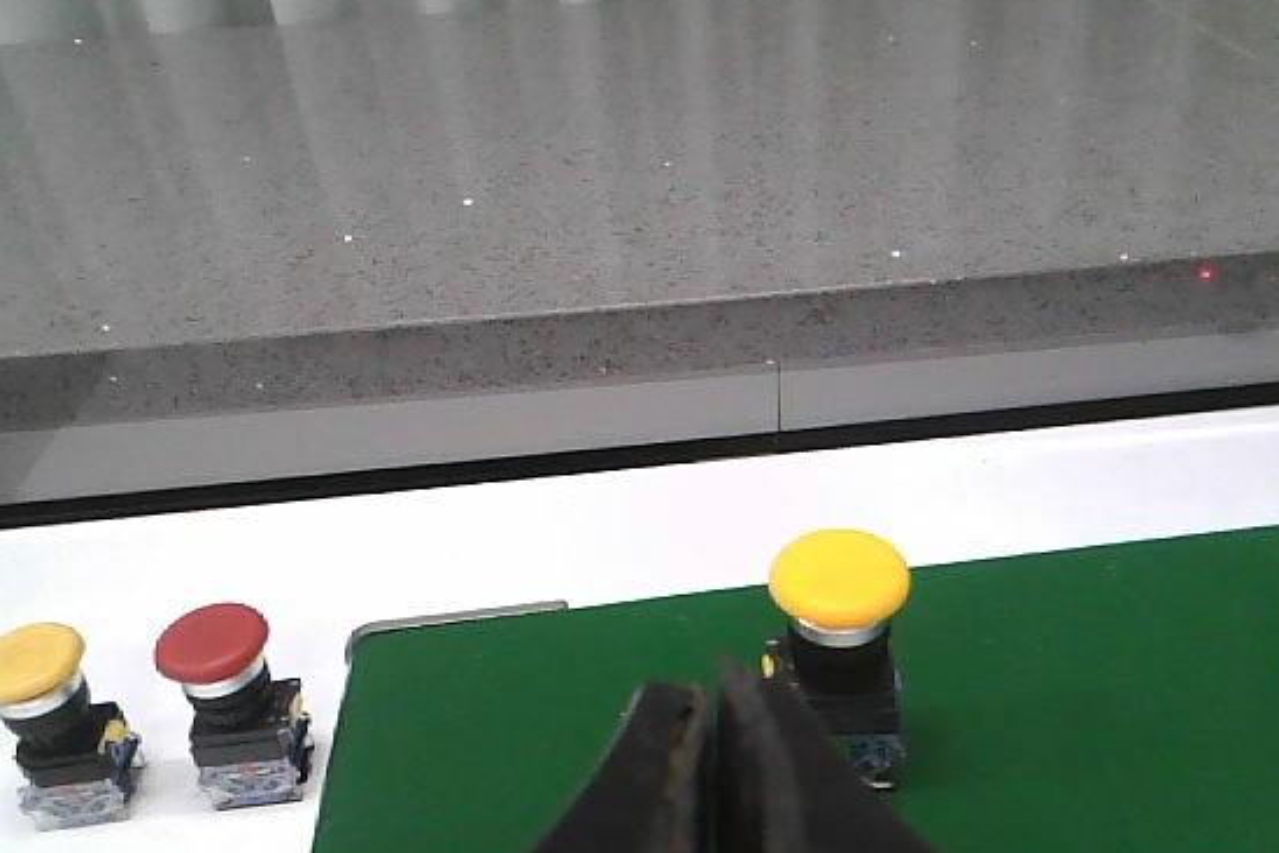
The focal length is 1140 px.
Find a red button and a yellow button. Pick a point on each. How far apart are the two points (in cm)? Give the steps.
Red button: pixel (210, 642), depth ≈ 40.6 cm
Yellow button: pixel (837, 579), depth ≈ 31.6 cm
Gap in the image plane ≈ 21.3 cm
Depth gap = 40.6 - 31.6 = 9.0 cm
Straight-line distance = sqrt(gap in the image plane^2 + depth gap^2) = sqrt(21.3^2 + 9.0^2) = 23.1 cm
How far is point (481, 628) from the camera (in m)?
0.41
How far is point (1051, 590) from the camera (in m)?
0.41
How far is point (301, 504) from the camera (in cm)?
59.9
